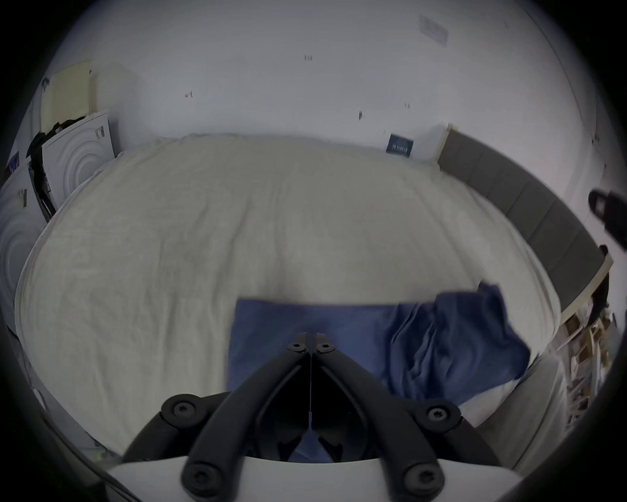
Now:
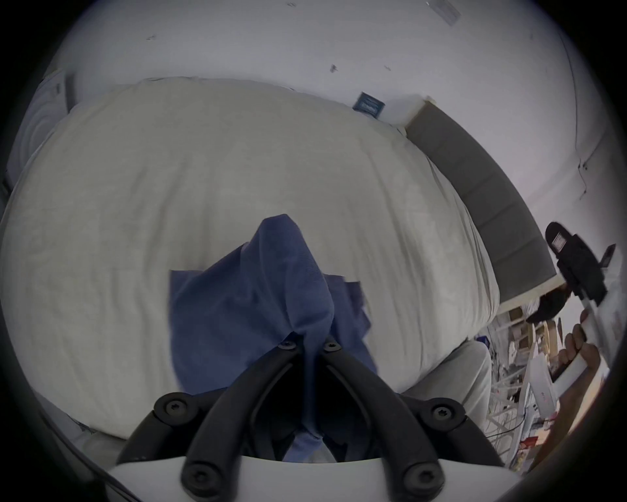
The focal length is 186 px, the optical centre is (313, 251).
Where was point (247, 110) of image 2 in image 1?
[296, 161]
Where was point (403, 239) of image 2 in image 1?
[466, 264]
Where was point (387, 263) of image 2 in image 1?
[457, 288]
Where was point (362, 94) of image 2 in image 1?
[392, 136]
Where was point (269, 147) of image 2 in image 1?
[326, 190]
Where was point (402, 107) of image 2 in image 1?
[430, 140]
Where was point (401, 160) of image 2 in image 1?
[443, 191]
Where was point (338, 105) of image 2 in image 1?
[373, 150]
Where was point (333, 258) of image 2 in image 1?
[409, 287]
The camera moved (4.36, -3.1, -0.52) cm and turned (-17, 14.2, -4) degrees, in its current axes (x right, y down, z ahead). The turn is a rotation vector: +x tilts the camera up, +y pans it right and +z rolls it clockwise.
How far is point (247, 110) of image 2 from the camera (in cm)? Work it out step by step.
Match in image 1: (296, 161)
Lens distortion: too large to triangulate
Estimated depth ~ 41.1 cm
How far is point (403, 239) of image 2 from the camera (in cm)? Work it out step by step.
Match in image 1: (466, 264)
Lens distortion: too large to triangulate
Estimated depth ~ 39.4 cm
